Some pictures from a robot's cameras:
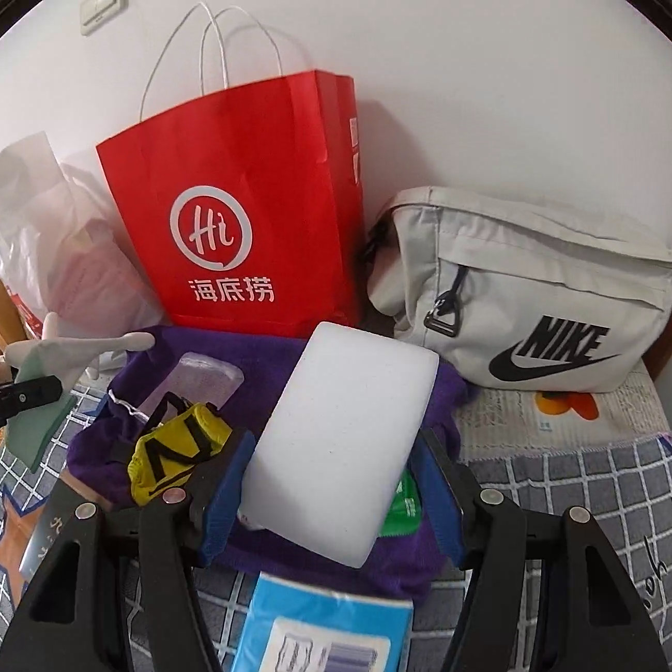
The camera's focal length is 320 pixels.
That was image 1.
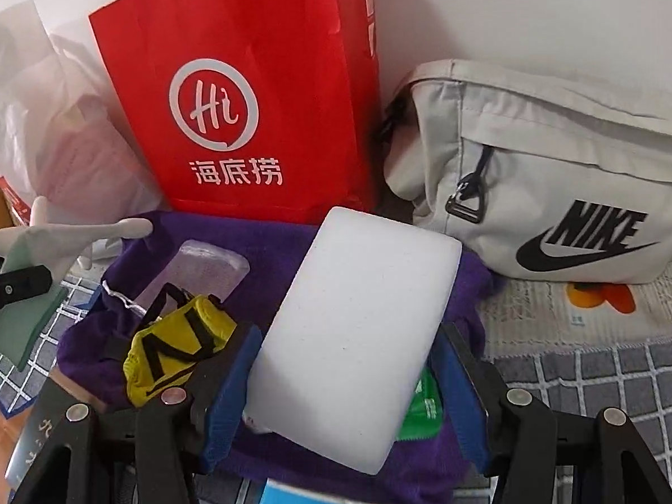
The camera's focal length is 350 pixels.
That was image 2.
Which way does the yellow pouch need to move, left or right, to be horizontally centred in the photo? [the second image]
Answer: right
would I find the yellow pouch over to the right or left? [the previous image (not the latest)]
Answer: left
